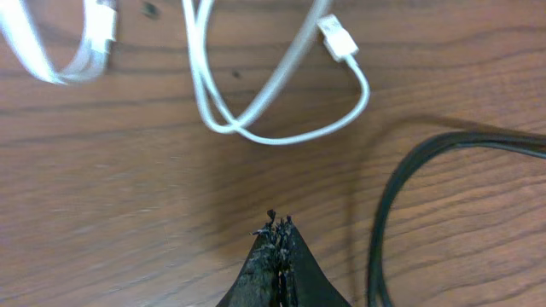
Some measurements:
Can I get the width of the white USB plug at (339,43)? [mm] 15 millimetres.
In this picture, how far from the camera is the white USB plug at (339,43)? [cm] 16.4 centimetres.
